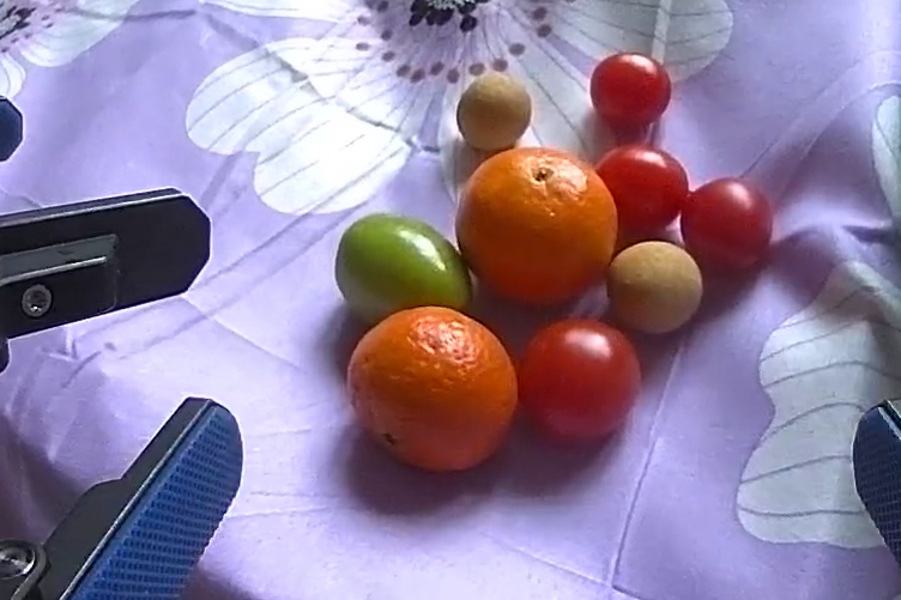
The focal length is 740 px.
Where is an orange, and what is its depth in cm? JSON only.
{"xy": [429, 382], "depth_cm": 16.4}
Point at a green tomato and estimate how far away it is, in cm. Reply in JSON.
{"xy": [395, 264], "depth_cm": 19.9}
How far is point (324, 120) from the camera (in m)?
0.27
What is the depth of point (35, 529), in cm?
15.6
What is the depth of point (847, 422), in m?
0.15
